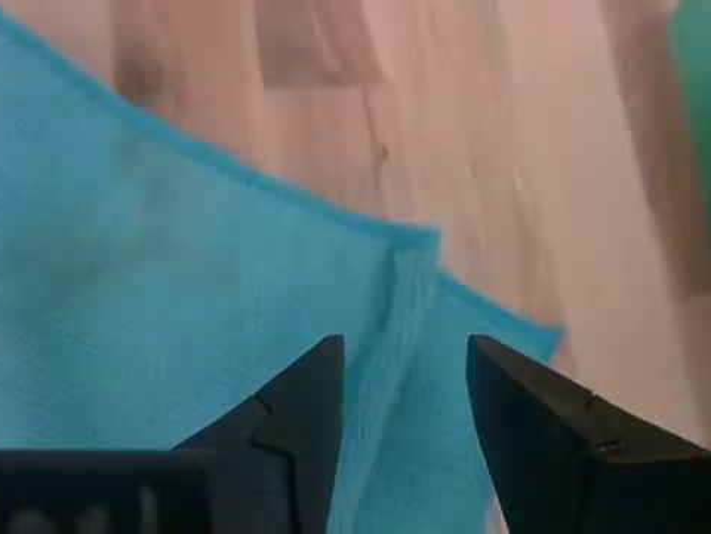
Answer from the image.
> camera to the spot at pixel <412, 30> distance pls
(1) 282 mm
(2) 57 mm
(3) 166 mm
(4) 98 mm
3
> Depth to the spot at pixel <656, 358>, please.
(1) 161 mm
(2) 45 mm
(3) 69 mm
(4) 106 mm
1
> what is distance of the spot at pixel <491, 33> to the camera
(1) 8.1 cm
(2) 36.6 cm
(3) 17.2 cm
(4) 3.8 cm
3
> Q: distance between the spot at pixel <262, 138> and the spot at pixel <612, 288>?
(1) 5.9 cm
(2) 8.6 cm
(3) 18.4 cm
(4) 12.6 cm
4
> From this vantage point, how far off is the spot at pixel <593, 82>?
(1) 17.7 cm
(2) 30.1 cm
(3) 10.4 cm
1
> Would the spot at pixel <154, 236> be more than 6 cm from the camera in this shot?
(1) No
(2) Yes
2
